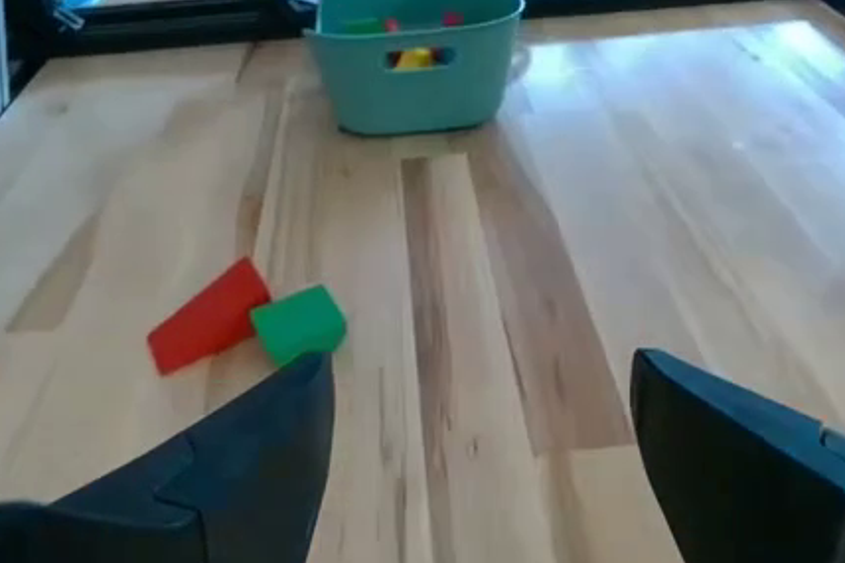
The true width of the red block seen at (208, 326) is 3.0 centimetres.
Judging from the image, the red block seen at (208, 326) is about 6.5 centimetres long.
The red block seen at (208, 326) has a depth from the camera of 31.1 centimetres.
